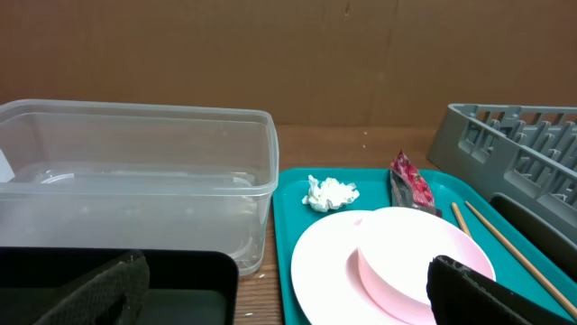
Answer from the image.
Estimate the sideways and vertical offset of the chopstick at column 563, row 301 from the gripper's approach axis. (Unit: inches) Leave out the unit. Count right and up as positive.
(10.7, -6.9)
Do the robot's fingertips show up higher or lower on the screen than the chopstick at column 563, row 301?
higher
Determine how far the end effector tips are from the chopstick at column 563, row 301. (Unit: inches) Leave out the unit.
13.7
